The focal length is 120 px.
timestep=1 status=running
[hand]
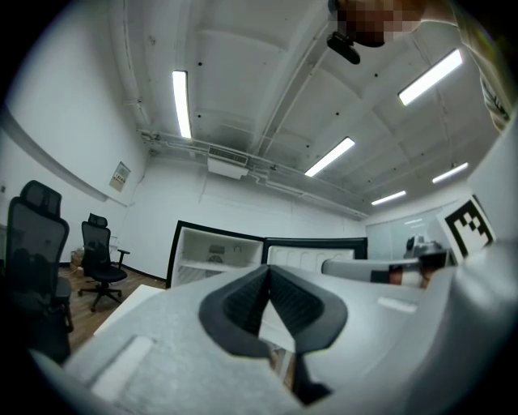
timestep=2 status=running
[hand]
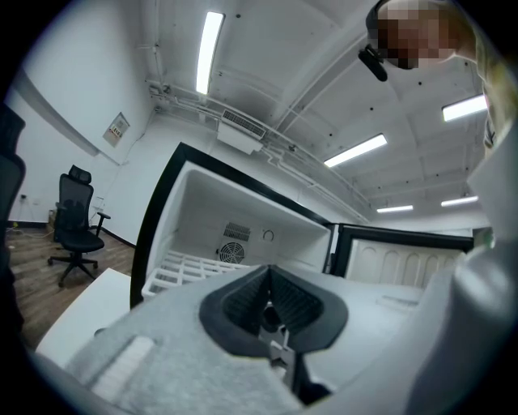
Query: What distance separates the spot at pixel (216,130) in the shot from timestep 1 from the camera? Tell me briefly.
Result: Looks like 238 cm.
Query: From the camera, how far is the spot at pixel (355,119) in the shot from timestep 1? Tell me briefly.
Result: Roughly 179 cm.
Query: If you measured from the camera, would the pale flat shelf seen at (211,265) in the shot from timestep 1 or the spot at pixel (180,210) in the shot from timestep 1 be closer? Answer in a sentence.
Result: The pale flat shelf seen at (211,265) in the shot from timestep 1 sits closer.
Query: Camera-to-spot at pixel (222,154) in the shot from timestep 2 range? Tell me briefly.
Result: 261 cm.
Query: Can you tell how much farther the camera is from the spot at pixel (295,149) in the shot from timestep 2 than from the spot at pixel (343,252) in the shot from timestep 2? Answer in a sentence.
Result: It's 191 cm deeper.
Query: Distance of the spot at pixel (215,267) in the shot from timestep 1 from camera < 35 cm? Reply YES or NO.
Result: NO
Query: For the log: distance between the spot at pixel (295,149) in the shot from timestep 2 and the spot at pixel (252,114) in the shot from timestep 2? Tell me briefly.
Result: approx 123 cm
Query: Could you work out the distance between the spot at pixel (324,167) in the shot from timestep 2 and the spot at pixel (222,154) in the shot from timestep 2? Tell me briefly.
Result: Close to 279 cm.
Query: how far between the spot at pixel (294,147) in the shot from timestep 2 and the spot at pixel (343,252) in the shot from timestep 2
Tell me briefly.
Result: Looks like 228 cm.
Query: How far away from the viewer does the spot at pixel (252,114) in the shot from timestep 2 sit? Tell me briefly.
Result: About 223 cm from the camera.
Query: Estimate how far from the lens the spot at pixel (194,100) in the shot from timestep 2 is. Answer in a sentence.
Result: The depth is 184 cm.
